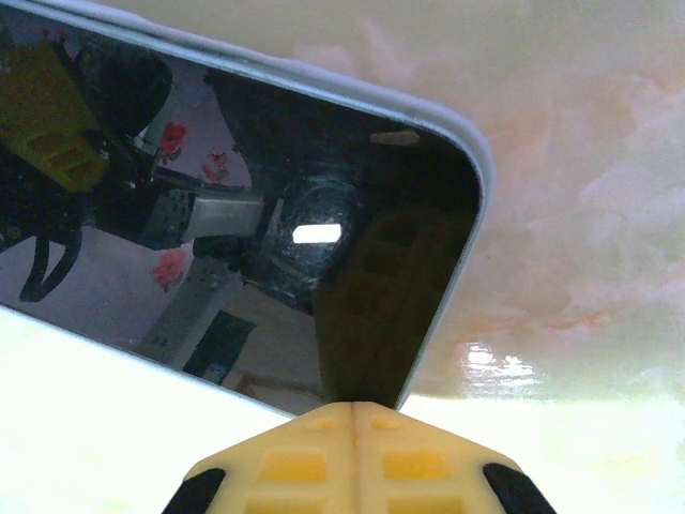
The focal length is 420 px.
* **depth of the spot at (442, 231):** 8.1 centimeters
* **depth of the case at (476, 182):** 7.8 centimeters
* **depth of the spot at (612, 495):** 9.7 centimeters
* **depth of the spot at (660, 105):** 6.9 centimeters
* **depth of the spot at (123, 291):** 9.9 centimeters
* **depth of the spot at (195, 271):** 9.4 centimeters
